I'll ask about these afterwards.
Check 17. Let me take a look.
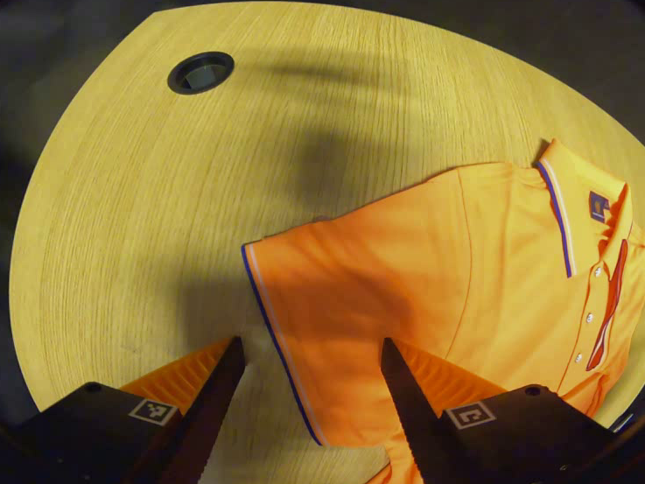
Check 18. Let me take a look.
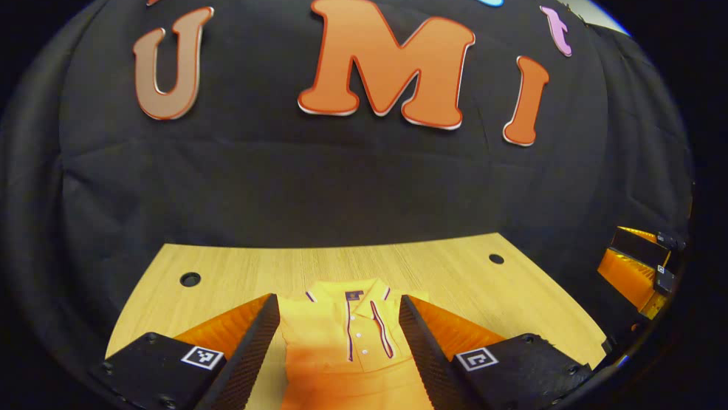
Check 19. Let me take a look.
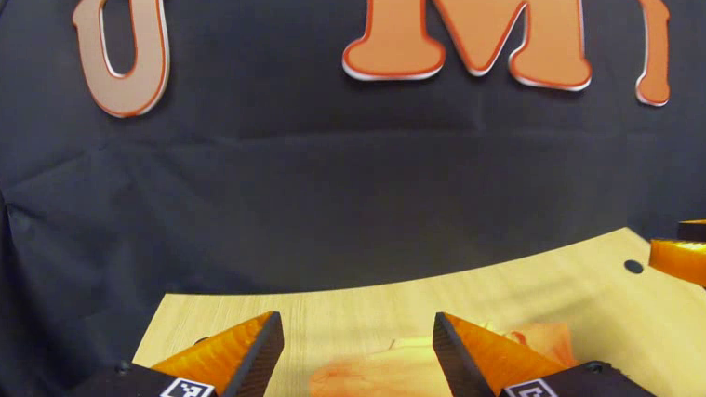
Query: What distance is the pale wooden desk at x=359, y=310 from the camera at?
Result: Somewhere near 47.4 cm.
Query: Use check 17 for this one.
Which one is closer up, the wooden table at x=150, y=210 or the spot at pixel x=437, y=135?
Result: The wooden table at x=150, y=210 is in front.
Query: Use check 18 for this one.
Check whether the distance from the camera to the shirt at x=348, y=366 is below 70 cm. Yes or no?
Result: yes
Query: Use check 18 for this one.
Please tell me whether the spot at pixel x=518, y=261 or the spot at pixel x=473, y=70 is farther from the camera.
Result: I think the spot at pixel x=518, y=261.
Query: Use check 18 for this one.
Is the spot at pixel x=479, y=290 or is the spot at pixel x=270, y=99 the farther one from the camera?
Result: It's the spot at pixel x=479, y=290.
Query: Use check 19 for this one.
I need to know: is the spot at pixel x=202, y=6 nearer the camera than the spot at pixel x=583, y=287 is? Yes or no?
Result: yes
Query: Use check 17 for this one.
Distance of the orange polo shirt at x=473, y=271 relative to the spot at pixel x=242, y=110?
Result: Just about 18.7 cm.
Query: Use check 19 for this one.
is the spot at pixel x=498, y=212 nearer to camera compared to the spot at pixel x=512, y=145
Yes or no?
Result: no
